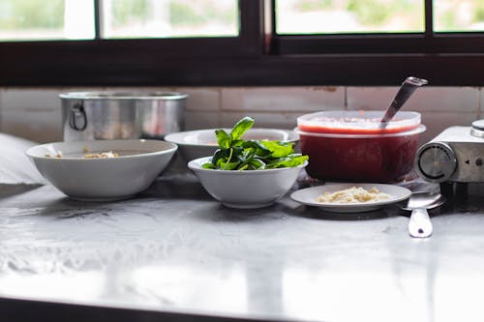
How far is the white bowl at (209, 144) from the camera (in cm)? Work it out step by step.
Edge pixels: (177, 147), (293, 131)
True size ≈ 17.4 cm
Size in pixels = √((293 − 177)² + (147 − 131)²) = 117 px
Focal length ≈ 1040 px
Depth = focal length × true size / size in pixels = 1040 × 17.4 / 117 = 154.7 cm
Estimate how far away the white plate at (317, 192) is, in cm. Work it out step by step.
Edge pixels: (290, 198), (408, 198)
True size ≈ 15.3 cm
Size in pixels = 408 − 290 = 118 px
Depth = focal length × true size / size in pixels = 1040 × 15.3 / 118 = 134.8 cm
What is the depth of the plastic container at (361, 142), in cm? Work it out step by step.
Edge pixels: (296, 126), (426, 129)
True size ≈ 17.9 cm
Size in pixels = √((426 − 296)² + (129 − 126)²) = 130 px
Depth = focal length × true size / size in pixels = 1040 × 17.9 / 130 = 143.2 cm
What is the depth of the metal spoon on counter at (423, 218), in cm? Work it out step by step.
Edge pixels: (421, 192), (421, 238)
True size ≈ 5.7 cm
Size in pixels = 238 − 192 = 46 px
Depth = focal length × true size / size in pixels = 1040 × 5.7 / 46 = 128.9 cm
